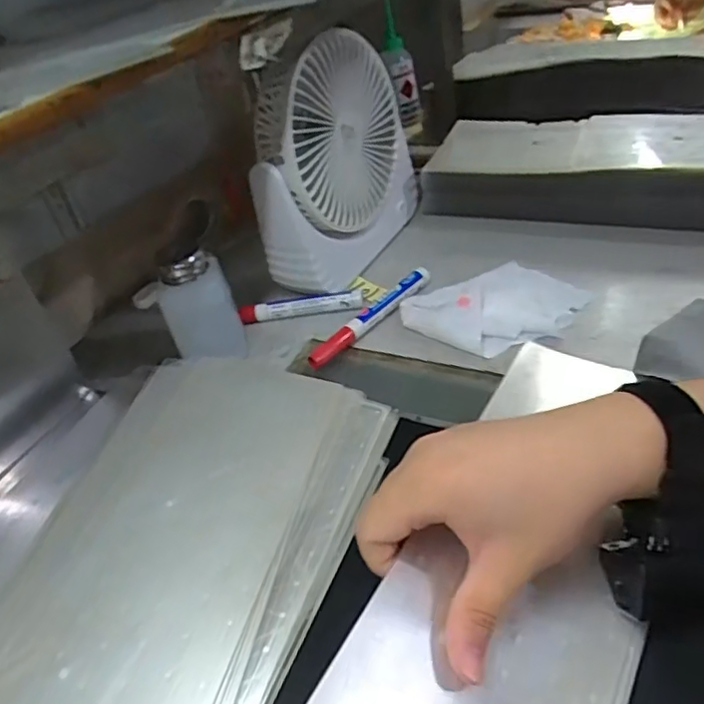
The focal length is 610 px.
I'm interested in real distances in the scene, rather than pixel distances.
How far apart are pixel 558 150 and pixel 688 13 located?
3.058ft

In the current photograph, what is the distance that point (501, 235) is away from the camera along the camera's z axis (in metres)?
0.60

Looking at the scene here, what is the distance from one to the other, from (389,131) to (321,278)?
168 mm

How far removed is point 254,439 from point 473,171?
36.8cm

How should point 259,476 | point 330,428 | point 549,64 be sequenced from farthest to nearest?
point 549,64 → point 330,428 → point 259,476

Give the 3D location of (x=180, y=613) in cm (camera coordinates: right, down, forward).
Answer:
(-8.7, 13.3, 30.8)

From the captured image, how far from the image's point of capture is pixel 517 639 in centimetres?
28.6

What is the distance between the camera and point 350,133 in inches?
21.14

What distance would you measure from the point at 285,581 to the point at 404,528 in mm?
88

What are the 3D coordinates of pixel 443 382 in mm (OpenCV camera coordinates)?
(69, 23, 458)

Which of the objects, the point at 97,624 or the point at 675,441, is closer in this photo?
the point at 675,441

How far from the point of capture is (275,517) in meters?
0.36

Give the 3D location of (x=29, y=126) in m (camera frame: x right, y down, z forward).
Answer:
(-0.145, -0.101, 0.272)

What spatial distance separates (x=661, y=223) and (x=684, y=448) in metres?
0.35

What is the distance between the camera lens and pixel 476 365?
46.3cm

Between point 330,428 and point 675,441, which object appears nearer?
point 675,441

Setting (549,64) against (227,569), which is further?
(549,64)

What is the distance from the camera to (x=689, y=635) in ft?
0.91

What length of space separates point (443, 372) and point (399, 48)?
58.5 cm

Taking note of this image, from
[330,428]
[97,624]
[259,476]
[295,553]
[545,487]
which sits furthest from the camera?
[330,428]

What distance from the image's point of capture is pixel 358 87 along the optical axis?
53.0cm

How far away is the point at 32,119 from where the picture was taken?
27.2cm

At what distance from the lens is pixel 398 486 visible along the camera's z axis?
286 millimetres
